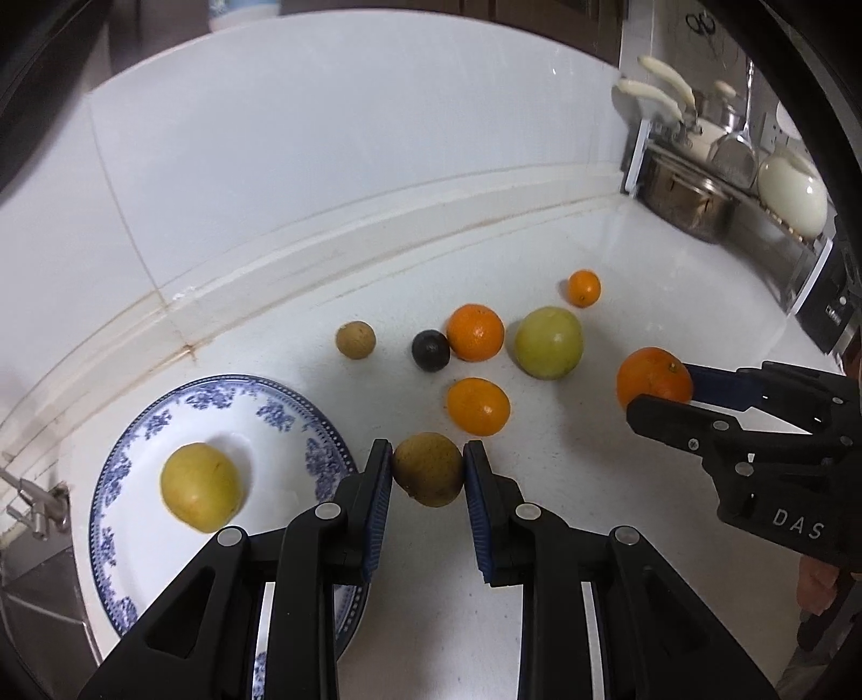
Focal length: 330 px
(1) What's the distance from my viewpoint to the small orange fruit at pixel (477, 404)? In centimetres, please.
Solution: 18.0
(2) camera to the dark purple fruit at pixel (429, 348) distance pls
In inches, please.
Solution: 8.3
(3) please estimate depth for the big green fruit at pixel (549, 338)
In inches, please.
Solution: 7.7
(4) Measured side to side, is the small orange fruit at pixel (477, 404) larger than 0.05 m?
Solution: nope
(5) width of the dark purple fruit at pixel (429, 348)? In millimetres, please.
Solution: 25
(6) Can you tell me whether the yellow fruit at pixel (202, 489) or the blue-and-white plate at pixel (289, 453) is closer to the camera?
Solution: yellow fruit
